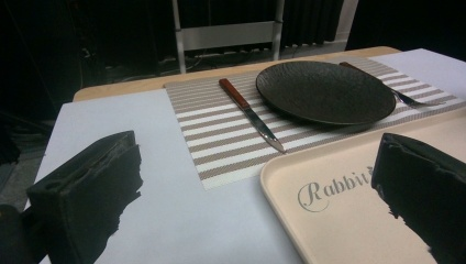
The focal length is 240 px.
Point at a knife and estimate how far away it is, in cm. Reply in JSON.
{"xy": [229, 88], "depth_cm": 39.6}
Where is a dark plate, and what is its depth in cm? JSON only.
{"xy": [322, 91], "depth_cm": 39.1}
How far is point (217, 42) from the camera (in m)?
1.743
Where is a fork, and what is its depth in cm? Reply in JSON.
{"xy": [410, 101], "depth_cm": 38.5}
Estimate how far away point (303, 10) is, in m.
2.272
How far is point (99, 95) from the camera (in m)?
0.434
